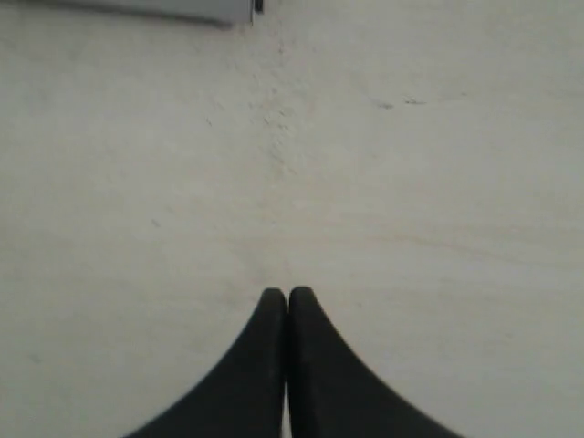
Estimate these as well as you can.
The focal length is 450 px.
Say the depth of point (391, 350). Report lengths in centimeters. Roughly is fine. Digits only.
20
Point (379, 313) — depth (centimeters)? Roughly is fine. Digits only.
21
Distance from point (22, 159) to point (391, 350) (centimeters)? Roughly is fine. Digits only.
19
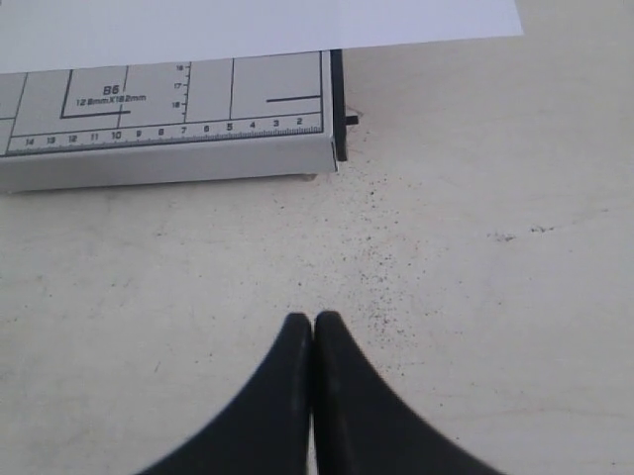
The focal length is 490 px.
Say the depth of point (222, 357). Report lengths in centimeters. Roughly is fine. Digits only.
21
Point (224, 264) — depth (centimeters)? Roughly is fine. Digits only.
23
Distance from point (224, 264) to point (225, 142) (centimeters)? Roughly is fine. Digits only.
6
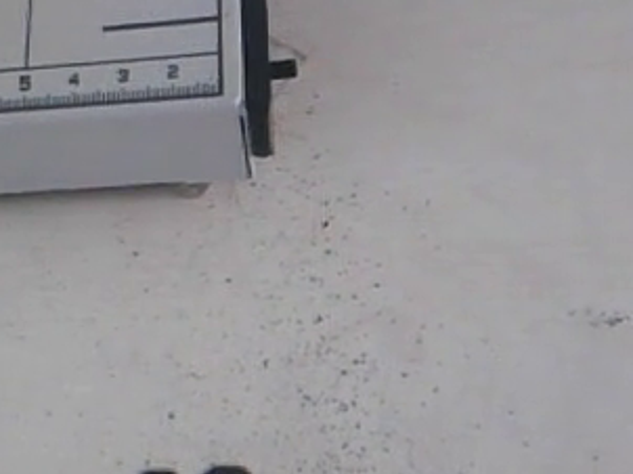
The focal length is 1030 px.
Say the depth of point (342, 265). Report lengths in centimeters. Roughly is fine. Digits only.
23
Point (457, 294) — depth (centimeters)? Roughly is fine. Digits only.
22
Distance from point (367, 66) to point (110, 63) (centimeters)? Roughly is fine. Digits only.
7
